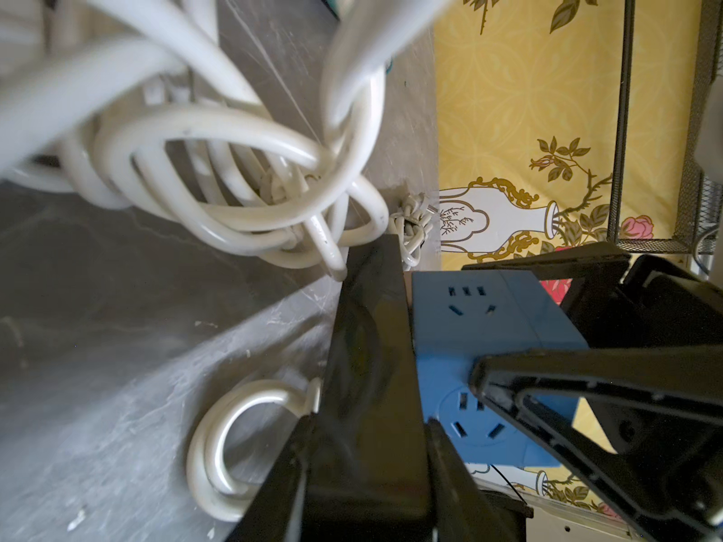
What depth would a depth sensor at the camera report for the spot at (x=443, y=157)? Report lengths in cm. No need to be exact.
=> 62 centimetres
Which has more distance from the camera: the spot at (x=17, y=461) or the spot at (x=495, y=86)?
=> the spot at (x=495, y=86)
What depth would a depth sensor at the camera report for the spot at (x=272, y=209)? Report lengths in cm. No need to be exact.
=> 9 centimetres
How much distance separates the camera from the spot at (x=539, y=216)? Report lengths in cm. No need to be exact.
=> 57 centimetres
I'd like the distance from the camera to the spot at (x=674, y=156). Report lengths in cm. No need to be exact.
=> 47 centimetres
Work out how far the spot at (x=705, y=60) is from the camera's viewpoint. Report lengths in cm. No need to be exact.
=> 40 centimetres
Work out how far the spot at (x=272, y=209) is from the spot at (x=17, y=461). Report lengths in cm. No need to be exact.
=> 10 centimetres
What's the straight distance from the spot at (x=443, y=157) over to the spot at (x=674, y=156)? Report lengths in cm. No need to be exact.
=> 36 centimetres
